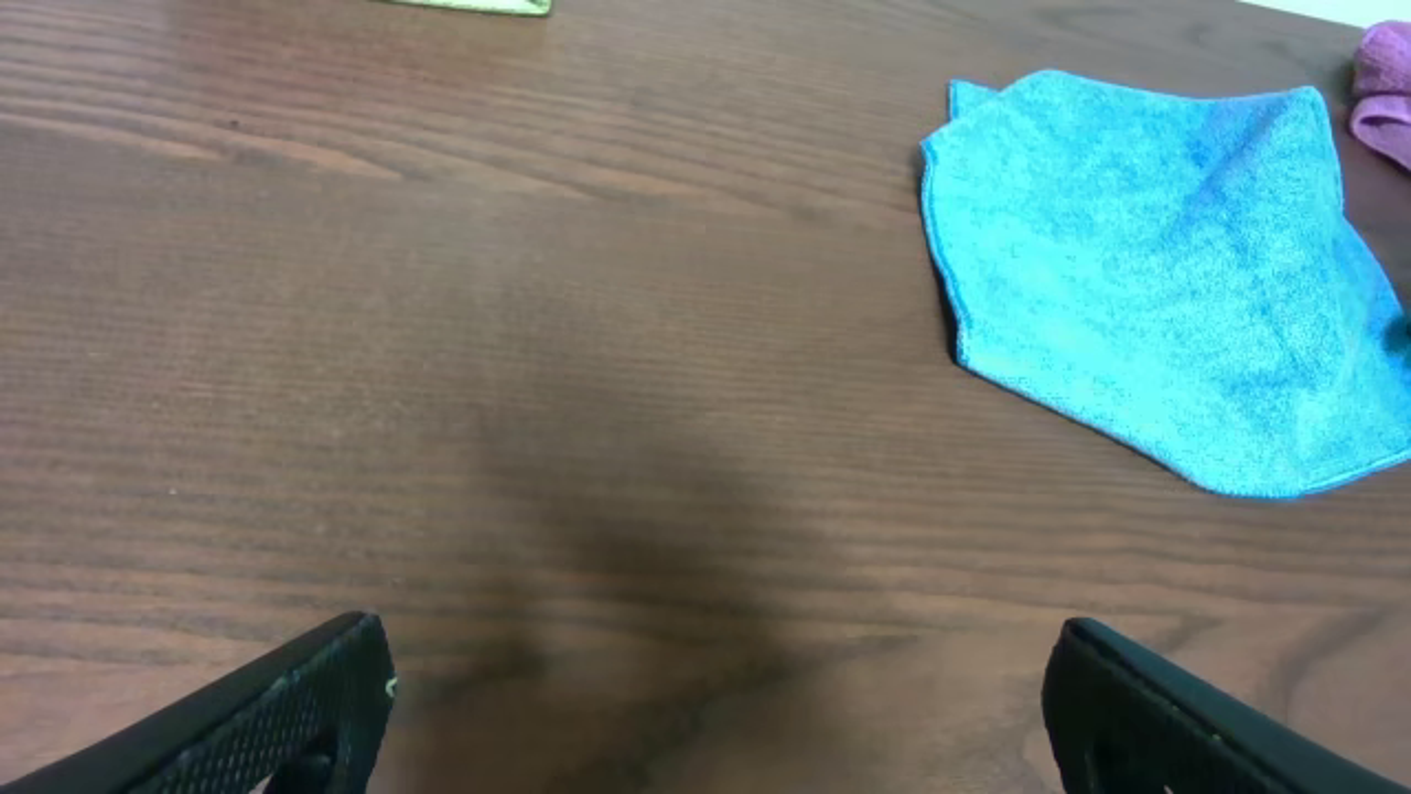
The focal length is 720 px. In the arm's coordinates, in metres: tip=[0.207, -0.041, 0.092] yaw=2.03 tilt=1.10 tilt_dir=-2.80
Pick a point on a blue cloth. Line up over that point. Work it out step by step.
Blue cloth: at (1169, 290)
Going straight down, the gripper lands at: (609, 773)
Offset right in the image: about 0.249 m
Offset up in the image: about 0.216 m
Image right, in the arm's axes = (cos(yaw), sin(yaw)) = (cos(2.03), sin(2.03)) = (-0.443, 0.896)
Image up, in the arm's axes = (-sin(yaw), cos(yaw)) = (-0.896, -0.443)
Move = offset right * image right + offset up * image up = 0.249 * (-0.443, 0.896) + 0.216 * (-0.896, -0.443) = (-0.304, 0.127) m
New position = tip + move = (0.207, -0.041) + (-0.304, 0.127) = (-0.097, 0.086) m
Length of the move = sqrt((-0.304)^2 + 0.127^2) = 0.329 m
Lined up before moving (within 0.02 m)? 0.329 >= 0.02, so no
